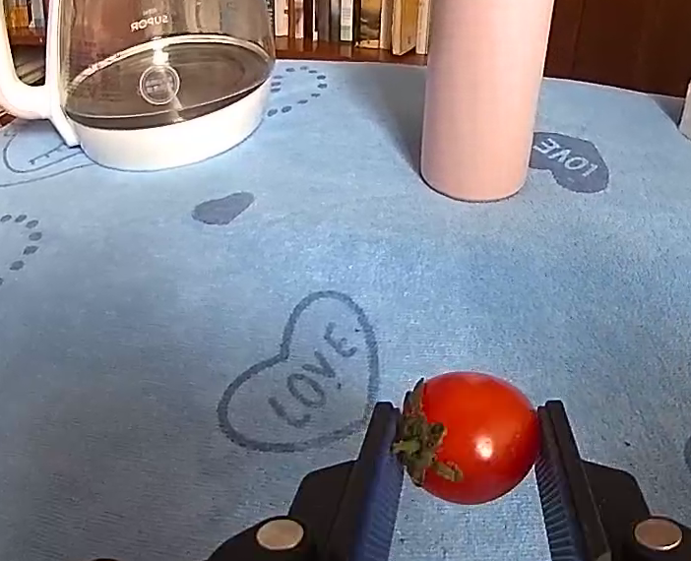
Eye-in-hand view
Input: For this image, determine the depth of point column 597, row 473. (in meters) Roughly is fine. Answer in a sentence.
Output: In camera coordinates, point column 597, row 473 has a depth of 0.09 m.
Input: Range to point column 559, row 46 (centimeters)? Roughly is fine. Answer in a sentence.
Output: In camera coordinates, point column 559, row 46 has a depth of 108 cm.
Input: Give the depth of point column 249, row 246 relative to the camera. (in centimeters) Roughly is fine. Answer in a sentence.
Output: The camera is separated from point column 249, row 246 by 29 cm.
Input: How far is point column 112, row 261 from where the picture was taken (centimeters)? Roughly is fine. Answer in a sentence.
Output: Point column 112, row 261 sits 28 cm from the camera.
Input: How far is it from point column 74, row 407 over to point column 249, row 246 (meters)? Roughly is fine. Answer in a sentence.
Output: The actual distance between point column 74, row 407 and point column 249, row 246 is close to 0.12 m.
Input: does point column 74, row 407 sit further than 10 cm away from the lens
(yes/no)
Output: Yes
